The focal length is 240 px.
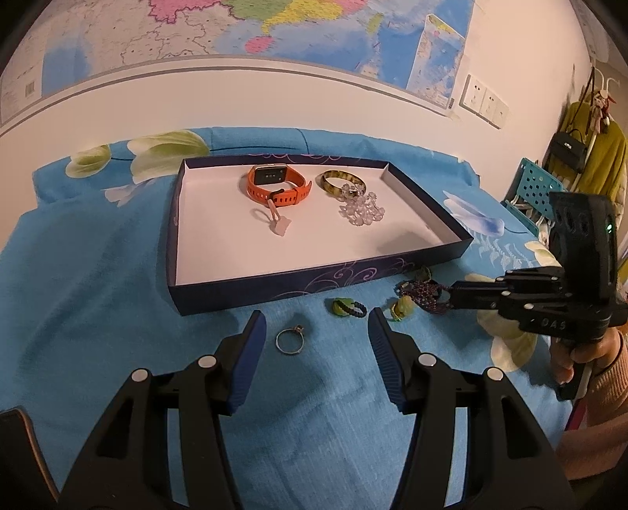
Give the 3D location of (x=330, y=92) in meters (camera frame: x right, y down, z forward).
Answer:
(0.024, -0.254, 0.322)

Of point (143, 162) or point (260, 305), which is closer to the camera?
point (260, 305)

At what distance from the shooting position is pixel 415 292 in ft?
0.647

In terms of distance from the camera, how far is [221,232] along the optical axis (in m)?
0.200

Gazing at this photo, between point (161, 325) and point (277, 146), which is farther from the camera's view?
point (277, 146)

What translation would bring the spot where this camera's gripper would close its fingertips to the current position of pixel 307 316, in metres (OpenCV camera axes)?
(-0.005, 0.009, 0.032)

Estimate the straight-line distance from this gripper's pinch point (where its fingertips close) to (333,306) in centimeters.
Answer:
4.0

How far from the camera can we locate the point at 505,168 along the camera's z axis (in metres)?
0.657

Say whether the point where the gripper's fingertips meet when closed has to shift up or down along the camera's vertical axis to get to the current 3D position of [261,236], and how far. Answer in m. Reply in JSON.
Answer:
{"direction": "up", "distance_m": 0.049}

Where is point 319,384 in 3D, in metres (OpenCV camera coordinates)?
(0.002, 0.078, 0.128)

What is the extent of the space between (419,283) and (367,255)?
0.183ft

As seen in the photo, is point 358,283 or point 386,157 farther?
point 386,157

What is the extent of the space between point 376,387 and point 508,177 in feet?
3.303

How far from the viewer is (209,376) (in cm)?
7.0

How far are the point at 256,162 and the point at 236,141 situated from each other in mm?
73

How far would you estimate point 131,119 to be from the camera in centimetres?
22.6

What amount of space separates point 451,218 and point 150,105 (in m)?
0.428

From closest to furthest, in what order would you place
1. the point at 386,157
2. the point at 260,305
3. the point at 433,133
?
the point at 260,305, the point at 386,157, the point at 433,133

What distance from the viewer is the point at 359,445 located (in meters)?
0.102

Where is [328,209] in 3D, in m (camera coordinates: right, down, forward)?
(0.014, -0.047, 0.262)

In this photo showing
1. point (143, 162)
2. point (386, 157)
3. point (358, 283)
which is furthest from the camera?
point (386, 157)

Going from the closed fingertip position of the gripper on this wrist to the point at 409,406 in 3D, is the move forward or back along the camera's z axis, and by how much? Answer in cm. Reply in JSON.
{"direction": "back", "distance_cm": 6.8}

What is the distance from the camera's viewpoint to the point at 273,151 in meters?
0.332

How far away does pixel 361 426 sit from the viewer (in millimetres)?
111

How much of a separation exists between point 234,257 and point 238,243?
17 mm

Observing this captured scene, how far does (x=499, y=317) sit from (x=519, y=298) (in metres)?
0.088

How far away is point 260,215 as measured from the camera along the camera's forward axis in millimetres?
229
